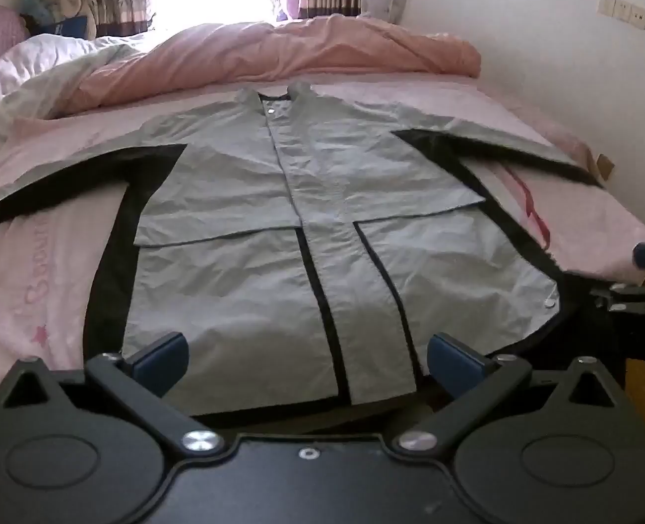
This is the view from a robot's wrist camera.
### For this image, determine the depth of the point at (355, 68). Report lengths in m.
approx. 1.029 m

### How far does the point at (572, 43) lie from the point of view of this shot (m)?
approx. 1.087 m

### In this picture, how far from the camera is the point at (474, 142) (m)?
approx. 0.583 m

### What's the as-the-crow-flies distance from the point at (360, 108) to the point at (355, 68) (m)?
approx. 0.468 m

